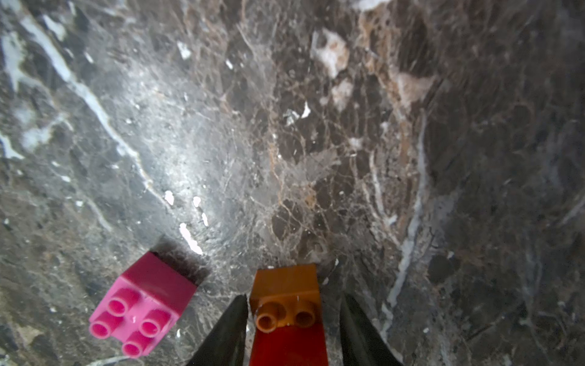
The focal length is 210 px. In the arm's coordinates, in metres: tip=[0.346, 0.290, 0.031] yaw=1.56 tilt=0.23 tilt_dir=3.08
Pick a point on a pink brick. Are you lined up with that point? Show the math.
Pink brick: pixel (142, 306)
Where the gripper would land: (290, 305)
Gap right in the image ≈ -0.068 m
Gap up in the image ≈ 0.000 m
Image right, in the arm's axes = (cos(yaw), sin(yaw)) = (cos(1.56), sin(1.56)) = (0.011, 1.000)
Image up, in the arm's axes = (-sin(yaw), cos(yaw)) = (-1.000, 0.011)
Move = gap right · image right + gap up · image up = -0.068 · (0.011, 1.000) + 0.000 · (-1.000, 0.011) = (-0.001, -0.068) m
Goal = tip + move = (0.346, 0.290) + (-0.001, -0.068) = (0.345, 0.222) m
Distance to move = √((-0.001)² + (-0.068)²) = 0.068 m
Lined up (within 0.02 m)? 0.068 ≥ 0.02, so no
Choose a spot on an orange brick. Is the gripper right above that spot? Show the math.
Orange brick: pixel (285, 285)
Where the gripper would land: (290, 305)
Gap right in the image ≈ -0.002 m
Gap up in the image ≈ 0.008 m
Image right, in the arm's axes = (cos(yaw), sin(yaw)) = (cos(1.56), sin(1.56)) = (0.011, 1.000)
Image up, in the arm's axes = (-sin(yaw), cos(yaw)) = (-1.000, 0.011)
Move = gap right · image right + gap up · image up = -0.002 · (0.011, 1.000) + 0.008 · (-1.000, 0.011) = (-0.008, -0.002) m
Goal = tip + move = (0.346, 0.290) + (-0.008, -0.002) = (0.338, 0.288) m
Distance to move = √((-0.008)² + (-0.002)²) = 0.008 m
Lined up (within 0.02 m)? 0.008 < 0.02, so yes
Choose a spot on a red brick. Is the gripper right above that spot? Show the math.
Red brick: pixel (288, 345)
Where the gripper would land: (290, 305)
Gap right in the image ≈ -0.001 m
Gap up in the image ≈ -0.008 m
Image right, in the arm's axes = (cos(yaw), sin(yaw)) = (cos(1.56), sin(1.56)) = (0.011, 1.000)
Image up, in the arm's axes = (-sin(yaw), cos(yaw)) = (-1.000, 0.011)
Move = gap right · image right + gap up · image up = -0.001 · (0.011, 1.000) + (-0.008) · (-1.000, 0.011) = (0.008, -0.001) m
Goal = tip + move = (0.346, 0.290) + (0.008, -0.001) = (0.354, 0.289) m
Distance to move = √(0.008² + (-0.001)²) = 0.008 m
Lined up (within 0.02 m)? 0.008 < 0.02, so yes
